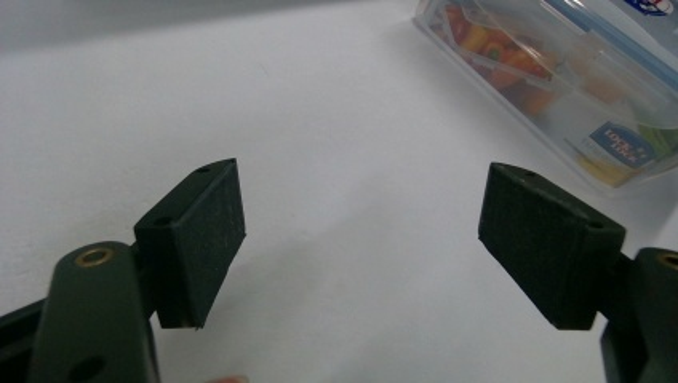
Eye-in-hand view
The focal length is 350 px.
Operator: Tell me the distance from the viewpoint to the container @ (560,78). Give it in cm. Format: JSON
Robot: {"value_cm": 21.0}
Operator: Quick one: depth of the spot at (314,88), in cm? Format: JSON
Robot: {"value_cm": 19.3}
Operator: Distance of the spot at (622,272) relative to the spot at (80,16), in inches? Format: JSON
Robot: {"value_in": 9.4}
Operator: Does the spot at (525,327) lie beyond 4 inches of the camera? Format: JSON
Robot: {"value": true}
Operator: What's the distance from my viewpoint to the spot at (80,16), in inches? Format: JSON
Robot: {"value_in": 6.8}
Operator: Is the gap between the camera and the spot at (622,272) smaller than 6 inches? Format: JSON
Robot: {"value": true}
